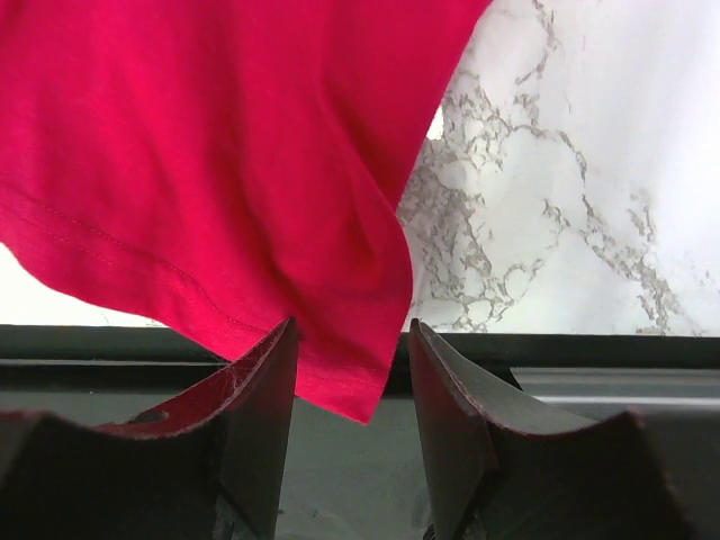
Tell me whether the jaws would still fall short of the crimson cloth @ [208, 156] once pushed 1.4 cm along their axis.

Yes

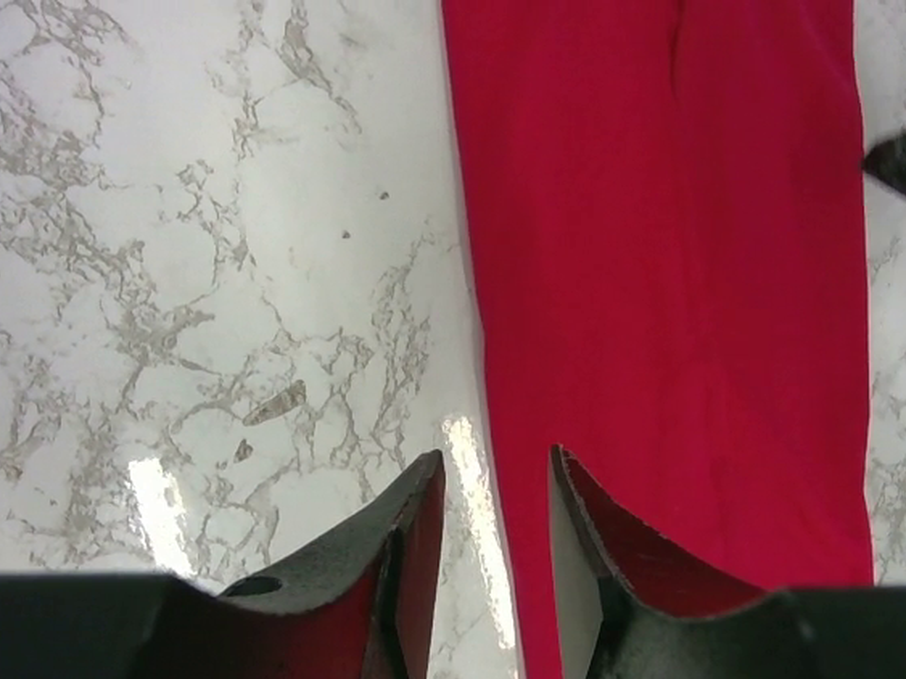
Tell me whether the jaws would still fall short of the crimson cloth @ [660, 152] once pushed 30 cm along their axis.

No

